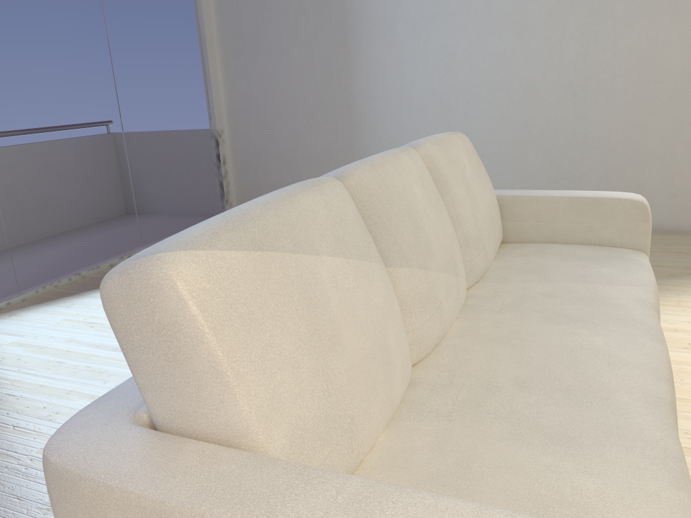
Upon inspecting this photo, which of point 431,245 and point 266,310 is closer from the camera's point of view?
point 266,310

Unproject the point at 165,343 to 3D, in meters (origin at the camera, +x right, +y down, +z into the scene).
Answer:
(-0.26, 0.12, 0.85)

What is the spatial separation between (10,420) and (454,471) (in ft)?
5.65

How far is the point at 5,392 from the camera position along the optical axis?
7.51 ft

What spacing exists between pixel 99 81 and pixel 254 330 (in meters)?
3.48

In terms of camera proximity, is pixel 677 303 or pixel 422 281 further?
pixel 677 303

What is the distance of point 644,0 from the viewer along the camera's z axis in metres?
3.60

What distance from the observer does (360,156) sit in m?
4.62

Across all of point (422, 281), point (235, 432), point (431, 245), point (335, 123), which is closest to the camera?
point (235, 432)

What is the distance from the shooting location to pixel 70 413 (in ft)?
6.90

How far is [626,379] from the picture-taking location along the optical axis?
1331 mm

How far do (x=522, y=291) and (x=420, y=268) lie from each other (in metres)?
0.57

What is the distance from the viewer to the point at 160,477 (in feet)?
2.53

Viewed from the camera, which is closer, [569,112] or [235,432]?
[235,432]

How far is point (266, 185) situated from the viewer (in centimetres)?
503

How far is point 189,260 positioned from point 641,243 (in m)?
2.00

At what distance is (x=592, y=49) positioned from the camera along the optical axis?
379 cm

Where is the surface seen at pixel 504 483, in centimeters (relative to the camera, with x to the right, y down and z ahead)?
(27, 38, 100)

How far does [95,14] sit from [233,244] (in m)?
3.50

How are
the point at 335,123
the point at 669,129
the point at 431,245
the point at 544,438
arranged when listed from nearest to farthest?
the point at 544,438, the point at 431,245, the point at 669,129, the point at 335,123

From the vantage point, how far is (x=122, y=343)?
89cm

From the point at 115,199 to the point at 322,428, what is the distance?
344 centimetres

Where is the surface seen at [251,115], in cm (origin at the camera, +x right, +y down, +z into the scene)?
(-77, -117, 490)
